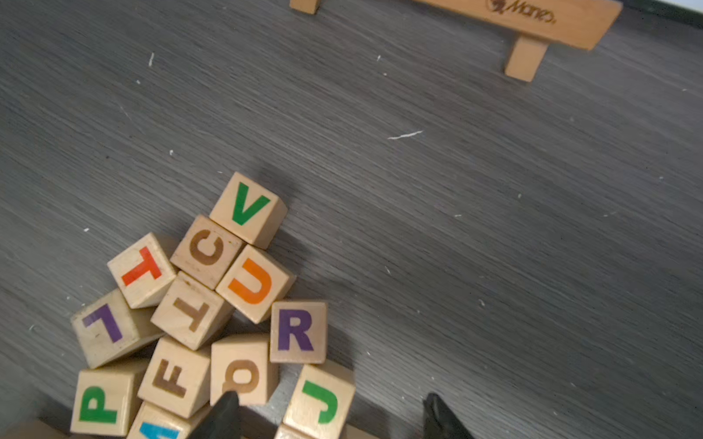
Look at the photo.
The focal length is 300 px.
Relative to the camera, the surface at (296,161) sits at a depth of 0.198 m.
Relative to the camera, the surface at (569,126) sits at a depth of 0.201 m.
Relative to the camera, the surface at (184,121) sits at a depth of 0.204 m.
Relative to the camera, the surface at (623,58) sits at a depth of 0.210 m.
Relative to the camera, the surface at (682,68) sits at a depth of 0.208 m.
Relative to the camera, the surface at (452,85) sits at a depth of 0.207 m.
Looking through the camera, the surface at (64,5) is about 0.223 m away.
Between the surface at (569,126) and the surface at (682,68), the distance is 0.088 m.
